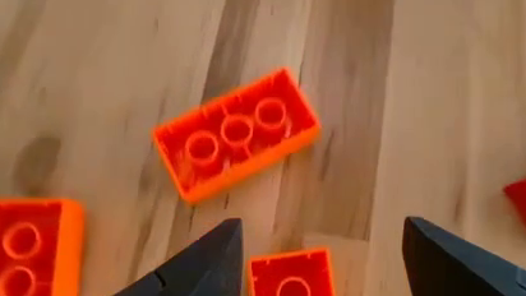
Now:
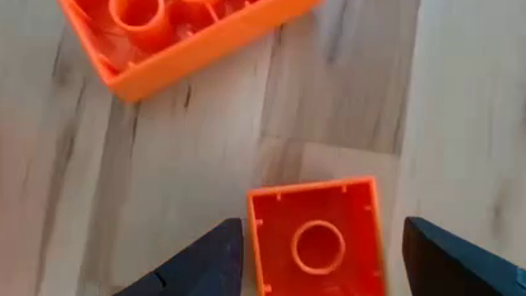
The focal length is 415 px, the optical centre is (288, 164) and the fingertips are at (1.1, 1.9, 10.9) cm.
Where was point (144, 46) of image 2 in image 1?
[205, 172]
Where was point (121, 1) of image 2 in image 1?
[192, 145]
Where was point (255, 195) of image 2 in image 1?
[253, 261]
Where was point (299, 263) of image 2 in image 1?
out of view
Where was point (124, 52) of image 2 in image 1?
[192, 176]
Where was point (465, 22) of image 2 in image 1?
[411, 154]
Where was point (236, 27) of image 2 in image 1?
[261, 160]
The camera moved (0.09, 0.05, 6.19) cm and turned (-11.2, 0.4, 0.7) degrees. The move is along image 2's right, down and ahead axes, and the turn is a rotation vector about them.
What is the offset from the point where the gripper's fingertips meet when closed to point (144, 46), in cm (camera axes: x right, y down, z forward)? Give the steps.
In image 1: (205, 172)
Lens distortion: small
With the camera's turn undone = (205, 172) rotated by (11.2, -0.4, -0.7) degrees = (200, 91)
Shift in x = 200 - 144 = 56 px
Pixels from centre = 200 - 288 = -88 px
Depth = (focal length · move right - pixels from centre · move ahead) / shift = (415 · 0.09 - (-88) · 6.19) / 56 = (37.35 - (-544.72)) / 56 = 582.07 / 56 = 10.4 cm
Right of the camera = (x - centre x) · depth / focal length = (144 - 288) · 10.4 / 415 = -3.6 cm
Down from the camera = (y - centre y) · depth / focal length = (46 - 164) · 10.4 / 415 = -3.0 cm
From the fingertips = (right, down, depth) - fingertips = (-3.6, -3.0, 10.4) - (1.1, 1.9, 10.9) = (-4.7, -4.9, -0.5) cm
If I closed now, would that point be between the fingertips? no
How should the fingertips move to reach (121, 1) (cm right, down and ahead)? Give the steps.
In image 1: (192, 145)
Lens distortion: small
With the camera's turn undone = (192, 145) rotated by (11.2, -0.4, -0.7) degrees = (185, 63)
Shift in x = 185 - 121 = 64 px
Pixels from centre = 185 - 288 = -103 px
Depth = (focal length · move right - pixels from centre · move ahead) / shift = (415 · 0.09 - (-103) · 6.19) / 64 = (37.35 - (-637.57)) / 64 = 674.92 / 64 = 10.5 cm
Right of the camera = (x - centre x) · depth / focal length = (121 - 288) · 10.5 / 415 = -4.2 cm
Down from the camera = (y - centre y) · depth / focal length = (1 - 164) · 10.5 / 415 = -4.1 cm
From the fingertips = (right, down, depth) - fingertips = (-4.2, -4.1, 10.5) - (1.1, 1.9, 10.9) = (-5.3, -6.0, -0.4) cm
If I closed now, would that point be between the fingertips? no
